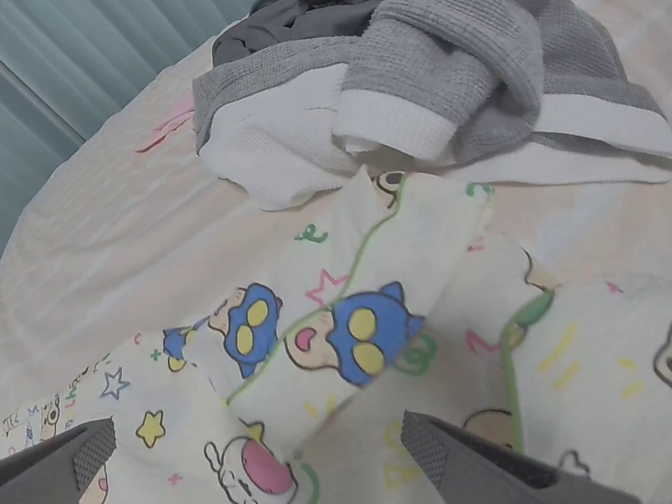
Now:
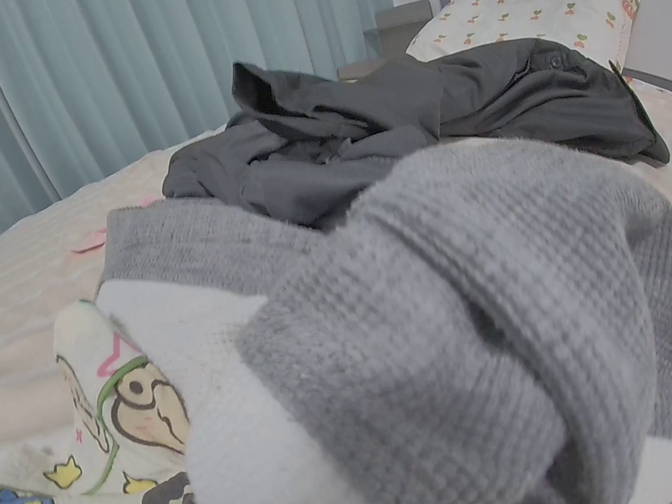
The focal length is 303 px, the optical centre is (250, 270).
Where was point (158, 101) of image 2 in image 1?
[153, 24]
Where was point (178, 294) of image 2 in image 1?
[282, 84]
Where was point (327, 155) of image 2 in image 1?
[346, 3]
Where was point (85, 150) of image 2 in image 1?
[97, 90]
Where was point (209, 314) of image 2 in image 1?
[309, 80]
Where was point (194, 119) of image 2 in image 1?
[193, 32]
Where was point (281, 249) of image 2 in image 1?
[338, 42]
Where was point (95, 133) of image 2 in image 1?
[102, 71]
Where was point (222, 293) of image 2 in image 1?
[312, 69]
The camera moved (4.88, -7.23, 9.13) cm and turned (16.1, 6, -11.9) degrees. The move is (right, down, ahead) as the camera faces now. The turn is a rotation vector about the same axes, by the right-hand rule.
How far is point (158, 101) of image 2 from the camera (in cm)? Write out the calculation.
In image 1: (153, 24)
Lens distortion: too large to triangulate
Depth by eye ~ 104.4 cm
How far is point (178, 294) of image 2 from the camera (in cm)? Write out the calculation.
In image 1: (282, 84)
Lens distortion: too large to triangulate
Depth by eye ~ 11.8 cm
